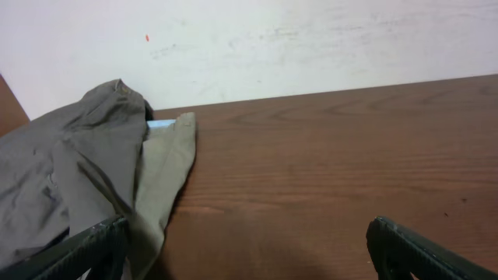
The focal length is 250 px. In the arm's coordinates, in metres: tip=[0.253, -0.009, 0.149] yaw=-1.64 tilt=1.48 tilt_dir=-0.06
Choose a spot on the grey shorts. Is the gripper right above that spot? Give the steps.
Grey shorts: at (70, 179)
Going straight down, the gripper lands: below the image
Offset right in the image ≈ -0.174 m
Offset up in the image ≈ 0.115 m
Image right, in the arm's axes = (cos(yaw), sin(yaw)) = (cos(-1.64), sin(-1.64)) = (-0.069, -0.998)
Image up, in the arm's axes = (-sin(yaw), cos(yaw)) = (0.998, -0.069)
Move = offset right × image right + offset up × image up = -0.174 × (-0.069, -0.998) + 0.115 × (0.998, -0.069) = (0.127, 0.166) m
Goal = tip + move = (0.253, -0.009) + (0.127, 0.166) = (0.380, 0.157) m
Distance to move = √(0.127² + 0.166²) = 0.209 m
Lined up (within 0.02 m)? 0.209 ≥ 0.02, so no
